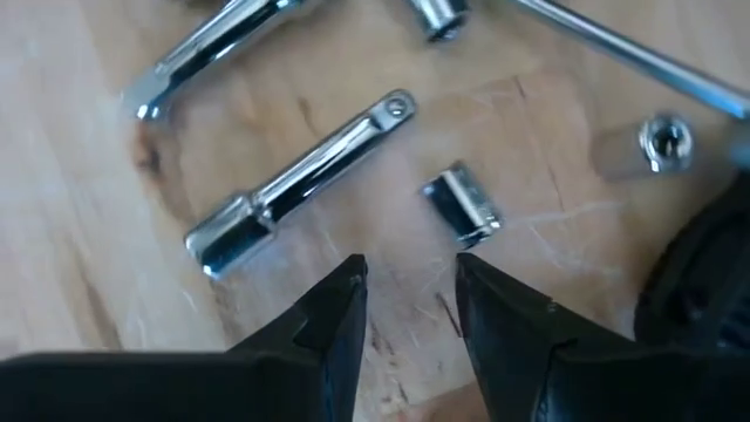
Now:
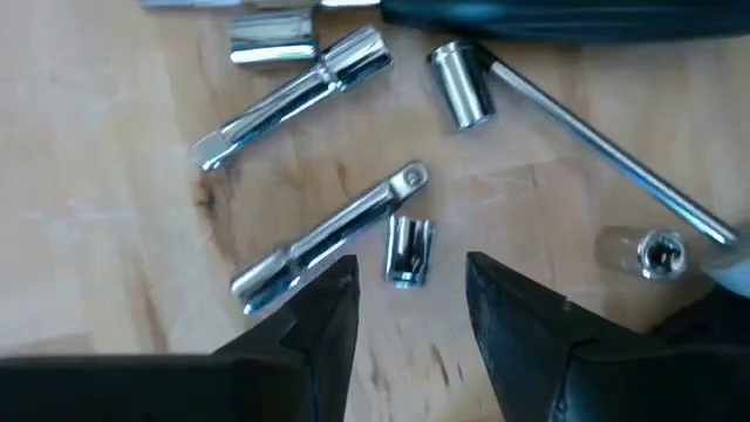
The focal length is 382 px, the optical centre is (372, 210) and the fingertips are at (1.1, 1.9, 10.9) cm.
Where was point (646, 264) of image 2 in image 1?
[652, 155]
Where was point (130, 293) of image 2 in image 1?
[67, 282]
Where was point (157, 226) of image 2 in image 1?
[92, 198]
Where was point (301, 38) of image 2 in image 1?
out of view
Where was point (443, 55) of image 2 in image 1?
out of view
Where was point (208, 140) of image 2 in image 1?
[140, 82]
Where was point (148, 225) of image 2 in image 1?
[80, 198]
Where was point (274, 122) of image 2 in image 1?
[219, 52]
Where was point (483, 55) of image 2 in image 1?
out of view
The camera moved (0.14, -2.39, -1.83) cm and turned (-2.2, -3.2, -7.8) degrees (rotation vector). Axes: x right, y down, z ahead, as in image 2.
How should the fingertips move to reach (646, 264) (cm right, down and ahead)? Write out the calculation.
Same point in image 1: (652, 155)
Lens distortion: small
With the camera's turn undone = (652, 155) rotated by (2.2, 3.2, 7.8) degrees = (694, 179)
Disparity in y = 179 − 264 = -85 px
Pixels from centre = 179 − 210 = -31 px
Depth = (focal length × move down − pixels from centre × move ahead) / disparity = (382 × (-2.39) − (-31) × (-1.83)) / (-85) = (-912.98 − 56.73) / (-85) = -969.71 / (-85) = 11.4 cm
Right of the camera = (x − centre x) × depth / focal length = (646 − 372) × 11.4 / 382 = 8.2 cm
Down from the camera = (y − centre y) × depth / focal length = (264 − 210) × 11.4 / 382 = 1.6 cm
From the fingertips = (right, down, depth) − fingertips = (8.2, 1.6, 11.4) − (1.1, 1.9, 10.9) = (7.1, -0.3, 0.5) cm
Between the fingers? no
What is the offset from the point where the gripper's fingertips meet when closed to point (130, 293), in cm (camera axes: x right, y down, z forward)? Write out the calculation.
Same point in image 1: (67, 282)
Lens distortion: small
With the camera's turn undone = (67, 282) rotated by (2.2, 3.2, 7.8) degrees = (96, 226)
Disparity in y = 226 − 293 = -67 px
Pixels from centre = 226 − 210 = 16 px
Depth = (focal length × move down − pixels from centre × move ahead) / disparity = (382 × (-2.39) − 16 × (-1.83)) / (-67) = (-912.98 − (-29.28)) / (-67) = -883.7 / (-67) = 13.2 cm
Right of the camera = (x − centre x) × depth / focal length = (130 − 372) × 13.2 / 382 = -8.4 cm
Down from the camera = (y − centre y) × depth / focal length = (293 − 210) × 13.2 / 382 = 2.9 cm
From the fingertips = (right, down, depth) − fingertips = (-8.4, 2.9, 13.2) − (1.1, 1.9, 10.9) = (-9.5, 1.0, 2.3) cm
Between the fingers? no
